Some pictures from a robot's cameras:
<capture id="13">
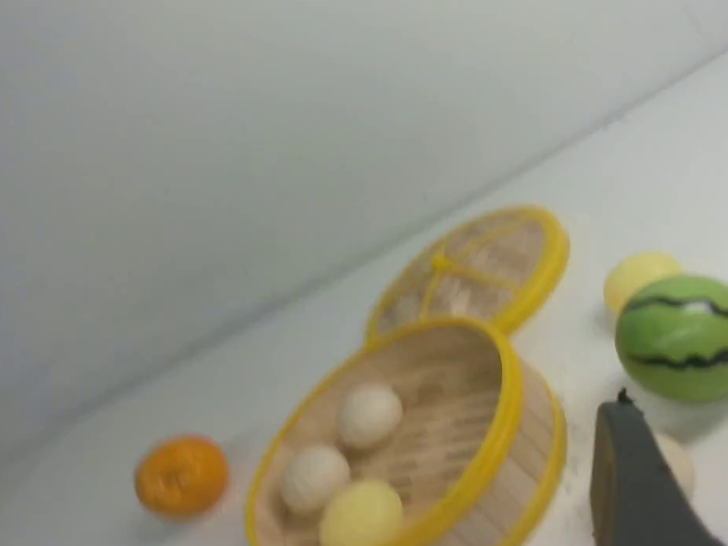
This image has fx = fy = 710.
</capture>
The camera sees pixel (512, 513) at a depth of 0.398 m.
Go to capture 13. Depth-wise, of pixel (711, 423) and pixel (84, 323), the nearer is pixel (711, 423).
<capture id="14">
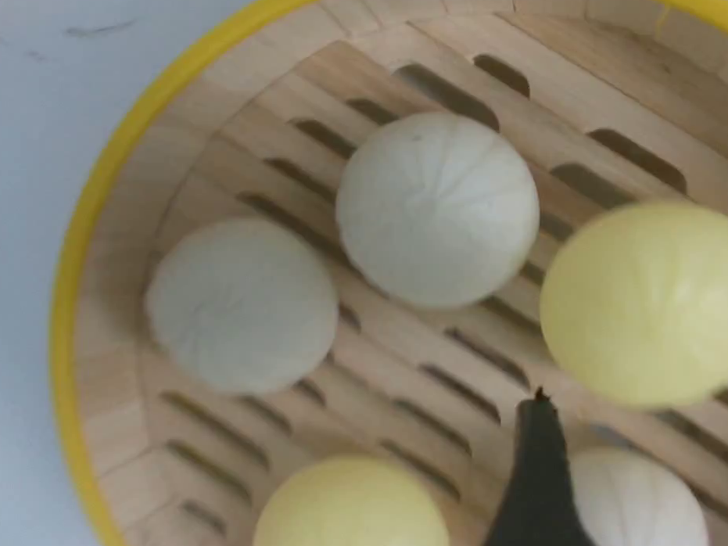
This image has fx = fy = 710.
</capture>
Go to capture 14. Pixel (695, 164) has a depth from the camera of 0.182 m.
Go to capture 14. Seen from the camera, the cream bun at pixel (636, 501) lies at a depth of 0.172 m.
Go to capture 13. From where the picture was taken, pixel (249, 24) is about 0.751 m away.
